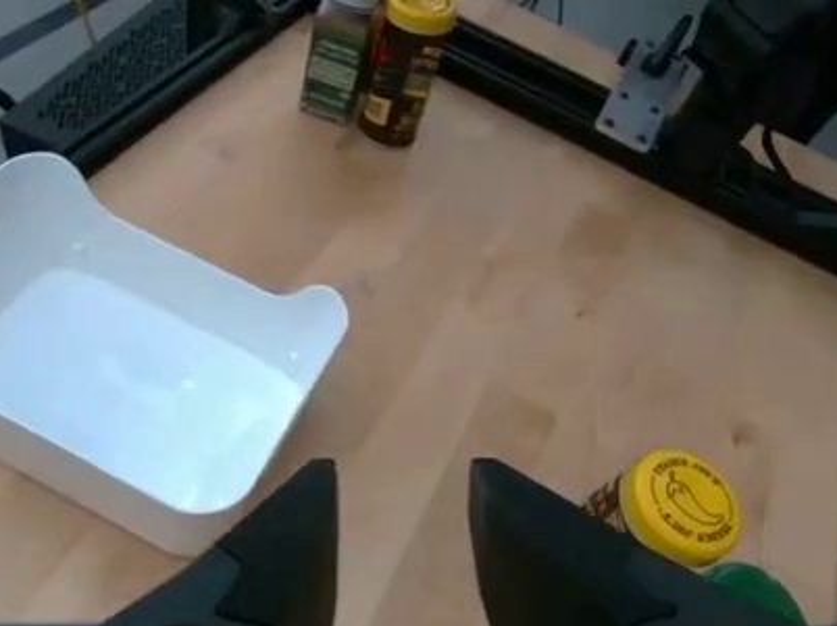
**Splitting the photo into two halves along a vertical line through the gripper, is the yellow lid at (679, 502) missing from the right or left part?**
Left.

**If you stood in front of the camera looking at it, would the yellow lid be on your left?**
Yes.

**With pixel columns counted from the left edge, is the white tray at (107, 360)'s column minus the centre column positive or negative?**
Negative.

